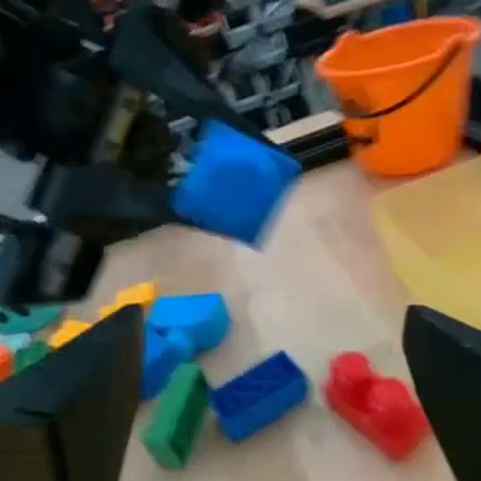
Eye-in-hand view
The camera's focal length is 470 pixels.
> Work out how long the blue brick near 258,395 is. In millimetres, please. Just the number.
63
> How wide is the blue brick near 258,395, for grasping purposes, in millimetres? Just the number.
37
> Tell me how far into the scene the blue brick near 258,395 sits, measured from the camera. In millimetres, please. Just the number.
309
